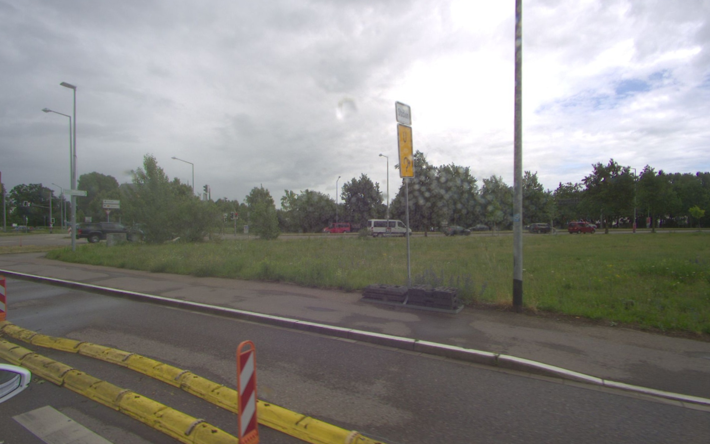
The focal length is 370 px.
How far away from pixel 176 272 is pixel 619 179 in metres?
58.8

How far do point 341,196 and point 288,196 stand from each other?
9.97m

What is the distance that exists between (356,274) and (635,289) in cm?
570

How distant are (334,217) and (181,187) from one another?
29949 millimetres

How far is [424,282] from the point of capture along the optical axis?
708cm

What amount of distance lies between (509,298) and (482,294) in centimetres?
45

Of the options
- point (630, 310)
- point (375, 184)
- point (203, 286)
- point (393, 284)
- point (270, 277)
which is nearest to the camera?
point (630, 310)

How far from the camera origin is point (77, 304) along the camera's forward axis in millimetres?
7504

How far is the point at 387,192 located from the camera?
146 ft

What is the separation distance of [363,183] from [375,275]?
59239 mm

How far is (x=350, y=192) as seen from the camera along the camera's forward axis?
71476 millimetres

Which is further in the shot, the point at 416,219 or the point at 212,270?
the point at 416,219

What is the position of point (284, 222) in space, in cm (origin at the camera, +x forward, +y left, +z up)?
(7410, 1428, -16)

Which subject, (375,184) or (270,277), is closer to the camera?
(270,277)

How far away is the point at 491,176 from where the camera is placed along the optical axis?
7880cm

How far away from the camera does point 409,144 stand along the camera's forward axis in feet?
21.9

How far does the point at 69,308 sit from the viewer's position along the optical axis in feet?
23.0

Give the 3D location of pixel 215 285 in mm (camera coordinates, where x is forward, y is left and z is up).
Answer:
(9003, 3427, -1497)

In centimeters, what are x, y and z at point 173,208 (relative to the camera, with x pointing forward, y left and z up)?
(2668, 1321, 94)

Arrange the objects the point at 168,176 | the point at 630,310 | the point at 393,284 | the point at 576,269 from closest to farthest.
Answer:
1. the point at 630,310
2. the point at 393,284
3. the point at 576,269
4. the point at 168,176

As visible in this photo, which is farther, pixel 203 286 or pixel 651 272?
pixel 651 272

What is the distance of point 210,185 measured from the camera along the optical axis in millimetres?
43631

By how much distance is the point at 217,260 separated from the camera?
1314cm
